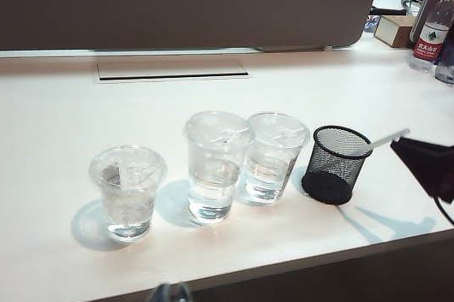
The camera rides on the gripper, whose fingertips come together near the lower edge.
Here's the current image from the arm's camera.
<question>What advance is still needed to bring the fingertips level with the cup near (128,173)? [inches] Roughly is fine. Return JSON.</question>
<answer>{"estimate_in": 14}</answer>
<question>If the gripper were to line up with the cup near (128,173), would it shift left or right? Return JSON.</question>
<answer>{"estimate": "left"}</answer>
